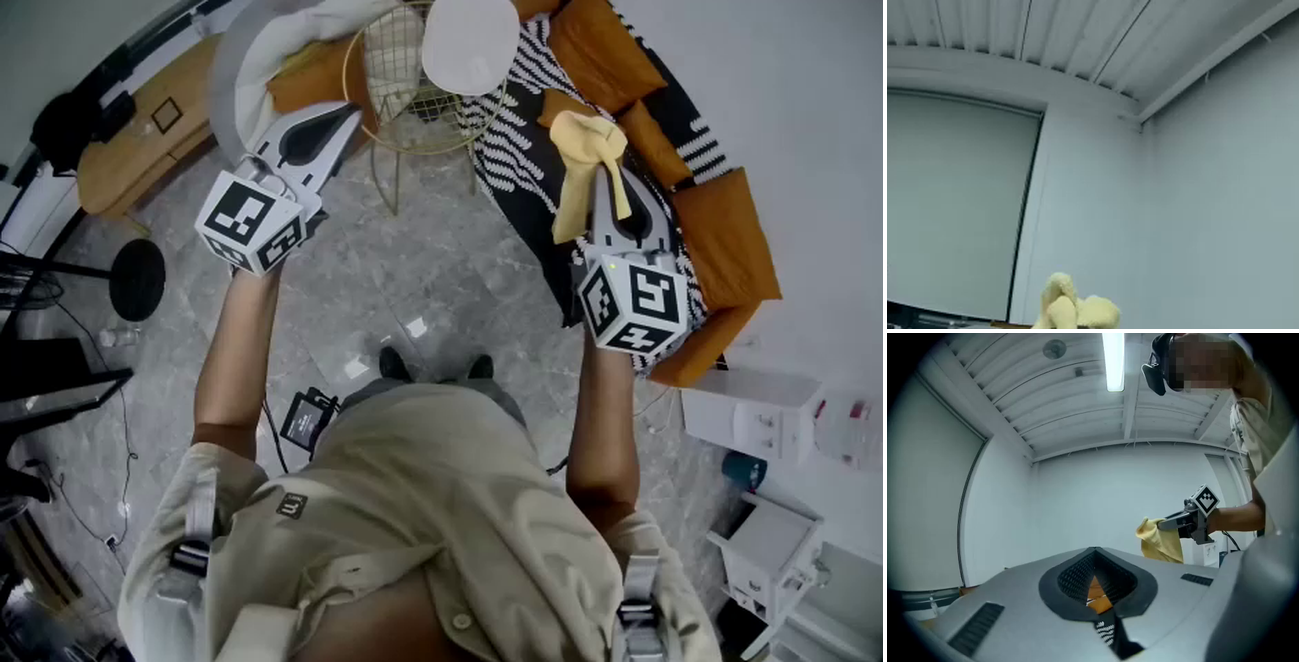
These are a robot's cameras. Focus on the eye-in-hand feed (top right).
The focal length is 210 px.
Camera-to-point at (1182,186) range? Measured from the camera, the point at (1182,186) is 5.3 feet away.
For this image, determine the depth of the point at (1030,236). In camera coordinates, the point at (1030,236) has a depth of 5.0 feet.
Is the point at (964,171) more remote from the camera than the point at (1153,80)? no
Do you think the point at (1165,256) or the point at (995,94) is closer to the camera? Looking at the point at (1165,256) and the point at (995,94), the camera sits closer to the point at (1165,256).
